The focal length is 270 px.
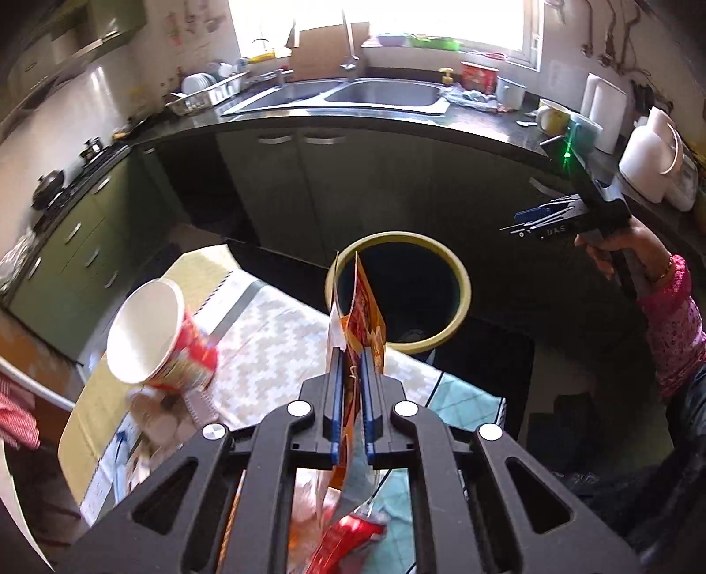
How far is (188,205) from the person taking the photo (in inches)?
53.88

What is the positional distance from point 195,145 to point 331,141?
0.689 m

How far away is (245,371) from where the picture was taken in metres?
0.314

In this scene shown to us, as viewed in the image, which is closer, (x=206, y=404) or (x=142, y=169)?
(x=206, y=404)

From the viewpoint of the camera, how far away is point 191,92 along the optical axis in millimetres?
1011

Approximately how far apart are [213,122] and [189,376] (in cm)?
95.8

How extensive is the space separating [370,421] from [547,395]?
1.179 meters

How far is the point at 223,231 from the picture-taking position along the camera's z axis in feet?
4.671

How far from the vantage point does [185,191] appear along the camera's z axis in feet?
4.119

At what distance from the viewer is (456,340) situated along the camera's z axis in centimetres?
101.5

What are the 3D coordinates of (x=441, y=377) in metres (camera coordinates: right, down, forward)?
(0.105, 0.100, 0.287)

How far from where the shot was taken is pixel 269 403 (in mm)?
288

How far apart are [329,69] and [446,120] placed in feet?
2.308

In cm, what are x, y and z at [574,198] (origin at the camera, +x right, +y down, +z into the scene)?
(29.8, -12.1, 25.4)

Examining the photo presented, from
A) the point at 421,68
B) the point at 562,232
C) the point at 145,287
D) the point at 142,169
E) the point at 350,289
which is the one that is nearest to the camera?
the point at 562,232

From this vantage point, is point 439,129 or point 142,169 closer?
point 439,129

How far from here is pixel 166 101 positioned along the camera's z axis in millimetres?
1077

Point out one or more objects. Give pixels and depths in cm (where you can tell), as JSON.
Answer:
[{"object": "yellow-rimmed blue bin", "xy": [459, 283], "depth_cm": 42.5}, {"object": "orange snack wrapper", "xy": [364, 309]}, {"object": "tablecloth", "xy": [274, 345], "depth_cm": 33.4}, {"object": "sink counter", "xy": [380, 95], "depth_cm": 84.7}, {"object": "red noodle cup", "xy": [150, 327], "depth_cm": 28.4}]
